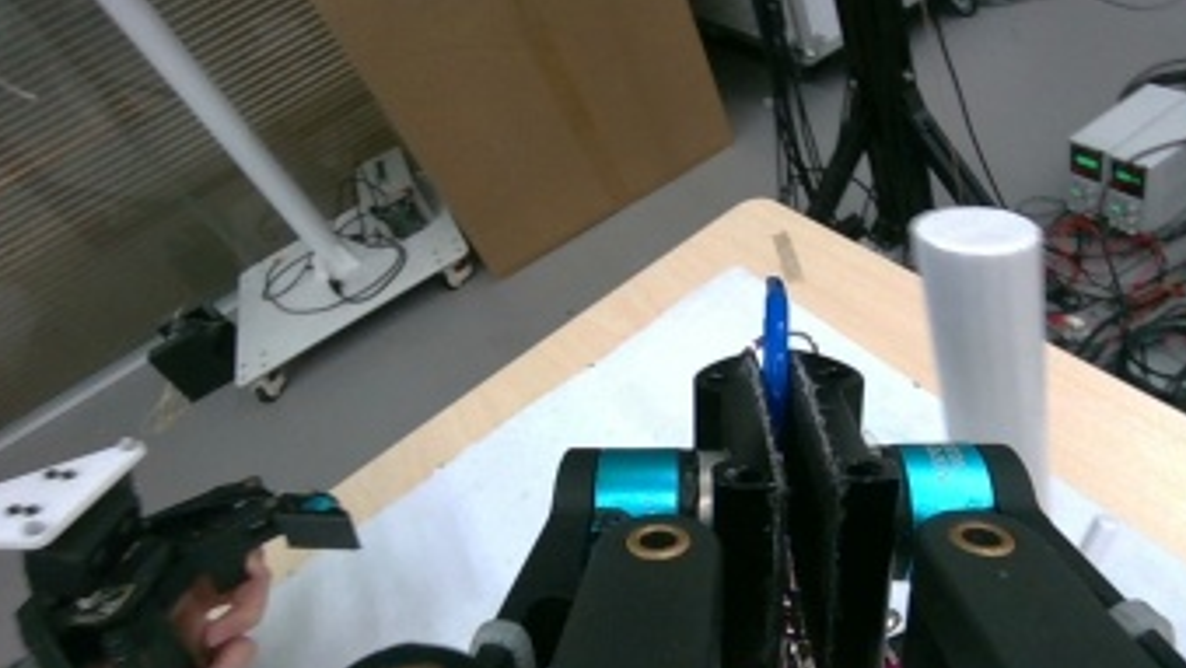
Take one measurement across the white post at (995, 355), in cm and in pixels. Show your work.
Actual span: about 1.8 cm
Edges: (936, 358), (1044, 354)
Apparent span = sqrt((1044 - 936)^2 + (358 - 354)^2) = 108 px
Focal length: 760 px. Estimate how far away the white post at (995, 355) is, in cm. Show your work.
Distance from the camera = focal length * actual span / apparent span = 760 * 1.8 / 108 = 12.7 cm
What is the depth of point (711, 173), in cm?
190.0
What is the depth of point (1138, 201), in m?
1.267
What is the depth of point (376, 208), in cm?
200.6
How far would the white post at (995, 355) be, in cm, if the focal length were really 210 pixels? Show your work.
Distance from the camera = focal length * actual span / apparent span = 210 * 1.8 / 108 = 3.5 cm
